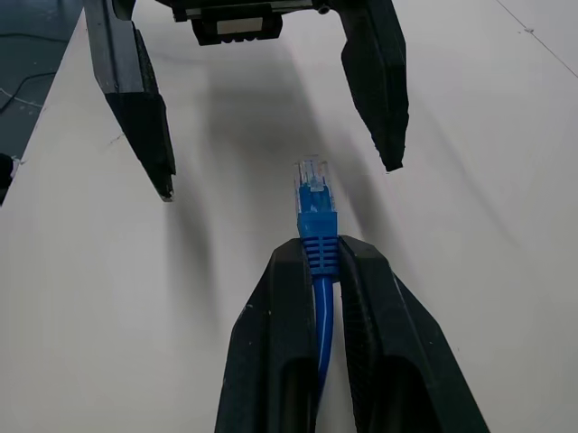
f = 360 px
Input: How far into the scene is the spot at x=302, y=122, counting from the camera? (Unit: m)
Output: Roughly 0.214 metres
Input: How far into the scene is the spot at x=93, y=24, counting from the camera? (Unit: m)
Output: Roughly 0.103 metres
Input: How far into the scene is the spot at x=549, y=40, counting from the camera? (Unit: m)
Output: Roughly 0.298 metres
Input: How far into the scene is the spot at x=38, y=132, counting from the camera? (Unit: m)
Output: Roughly 0.192 metres
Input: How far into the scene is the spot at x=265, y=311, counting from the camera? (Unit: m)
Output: Roughly 0.069 metres
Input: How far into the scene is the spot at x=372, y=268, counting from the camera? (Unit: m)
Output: Roughly 0.076 metres
